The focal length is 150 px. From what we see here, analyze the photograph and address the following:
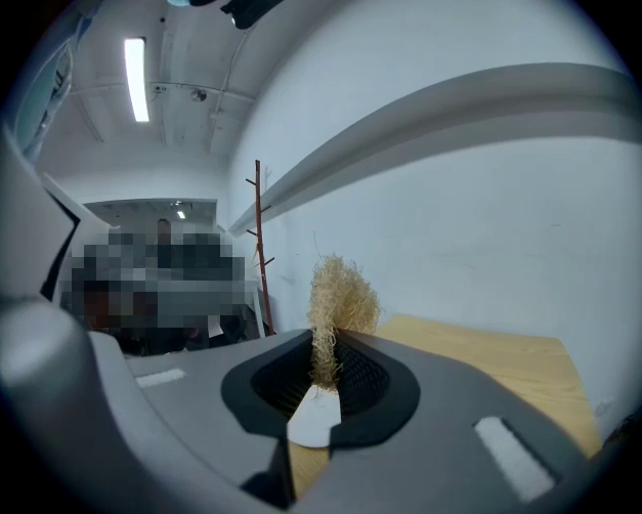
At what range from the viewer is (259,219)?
1027 millimetres

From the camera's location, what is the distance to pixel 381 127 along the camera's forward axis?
1.480ft

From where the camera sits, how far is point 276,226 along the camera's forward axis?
4.202 feet

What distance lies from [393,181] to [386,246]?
0.823 feet

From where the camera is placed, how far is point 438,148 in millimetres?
370

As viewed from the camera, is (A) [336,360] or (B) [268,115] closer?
(A) [336,360]

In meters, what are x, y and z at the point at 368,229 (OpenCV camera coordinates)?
(0.199, -0.115, 0.630)

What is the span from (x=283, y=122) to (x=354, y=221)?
0.849 meters

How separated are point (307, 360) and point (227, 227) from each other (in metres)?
2.986

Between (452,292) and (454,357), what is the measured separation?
21.5 cm

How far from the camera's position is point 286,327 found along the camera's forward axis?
135.6 centimetres

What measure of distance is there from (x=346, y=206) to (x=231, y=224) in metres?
2.130

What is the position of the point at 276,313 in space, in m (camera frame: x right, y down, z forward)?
(-0.447, 0.576, 1.491)

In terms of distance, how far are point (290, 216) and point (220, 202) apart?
92.20 inches

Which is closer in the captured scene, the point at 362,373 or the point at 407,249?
the point at 362,373

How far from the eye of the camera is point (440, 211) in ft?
1.343

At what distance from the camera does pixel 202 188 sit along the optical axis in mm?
2324

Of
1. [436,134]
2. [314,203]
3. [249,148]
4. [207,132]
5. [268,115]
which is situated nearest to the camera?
[436,134]

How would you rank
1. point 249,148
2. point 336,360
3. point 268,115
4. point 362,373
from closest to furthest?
point 362,373, point 336,360, point 268,115, point 249,148

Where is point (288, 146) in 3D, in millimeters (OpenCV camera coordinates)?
(-195, -641, 779)

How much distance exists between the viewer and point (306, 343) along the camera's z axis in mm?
91

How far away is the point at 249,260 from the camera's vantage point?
1.975 meters

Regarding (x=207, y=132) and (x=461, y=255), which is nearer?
(x=461, y=255)
